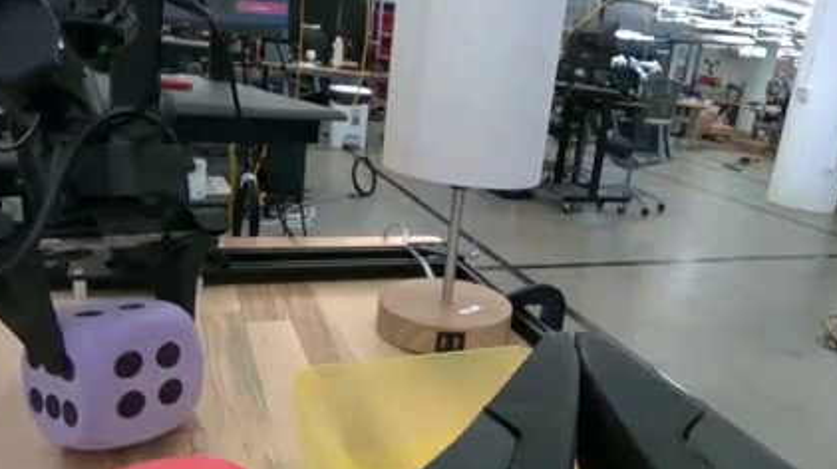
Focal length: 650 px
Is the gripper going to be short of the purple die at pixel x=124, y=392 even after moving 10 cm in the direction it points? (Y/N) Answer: Y
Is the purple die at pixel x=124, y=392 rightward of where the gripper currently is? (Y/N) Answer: N
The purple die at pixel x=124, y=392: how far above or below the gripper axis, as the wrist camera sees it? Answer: 17.6 cm down
